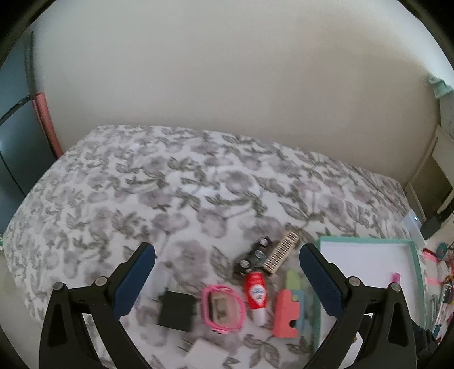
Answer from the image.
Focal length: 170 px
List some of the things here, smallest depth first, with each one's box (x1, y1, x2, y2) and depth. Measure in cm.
black square object: [158, 291, 196, 332], 17.1 cm
pink hair tie: [201, 285, 246, 334], 17.4 cm
red glue bottle: [244, 272, 267, 326], 20.3 cm
black toy car: [233, 237, 272, 276], 23.0 cm

